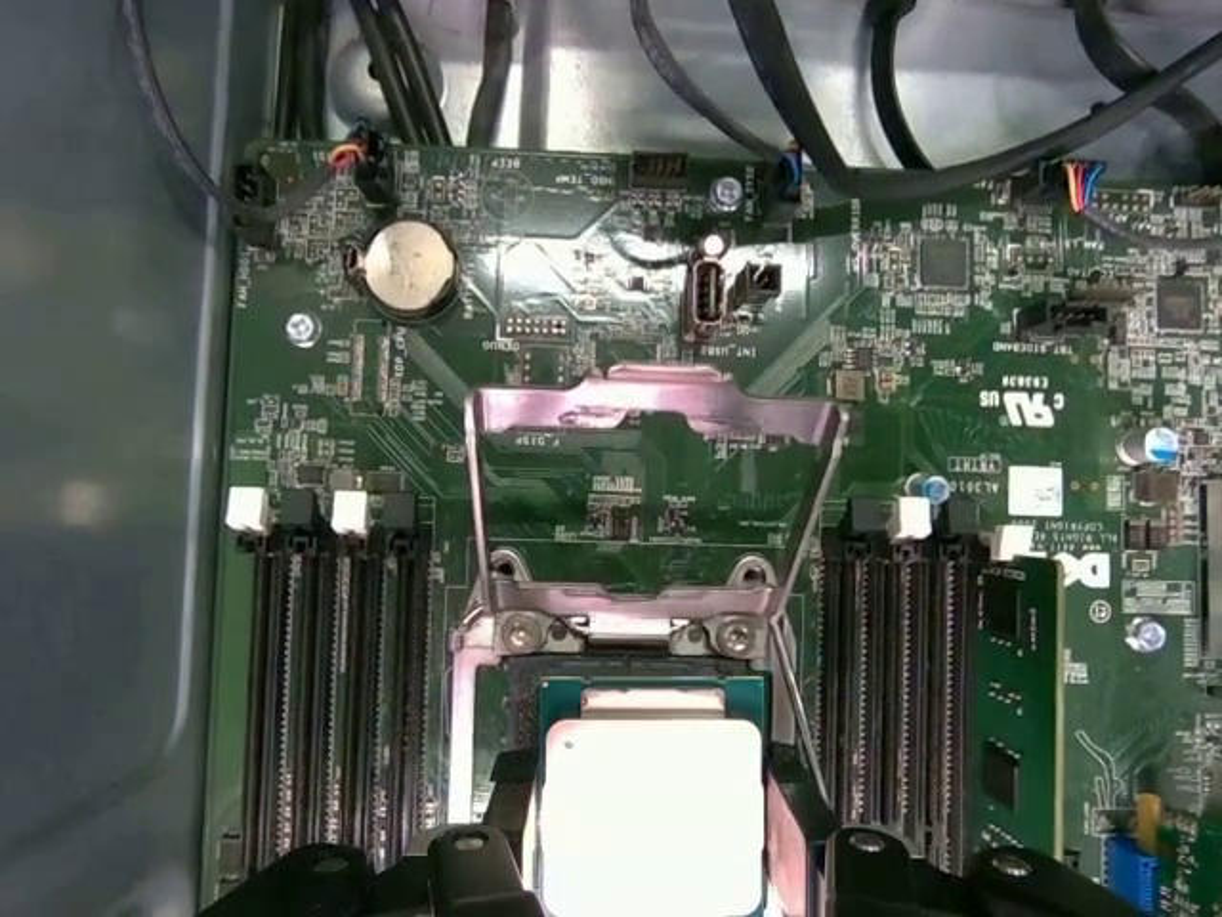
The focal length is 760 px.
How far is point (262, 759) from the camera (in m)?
0.162
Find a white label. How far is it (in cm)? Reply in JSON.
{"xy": [1033, 486], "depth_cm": 17.5}
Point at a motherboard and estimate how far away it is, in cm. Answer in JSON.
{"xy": [1003, 612], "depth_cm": 15.5}
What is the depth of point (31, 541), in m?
0.111
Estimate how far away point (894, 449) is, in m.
0.174
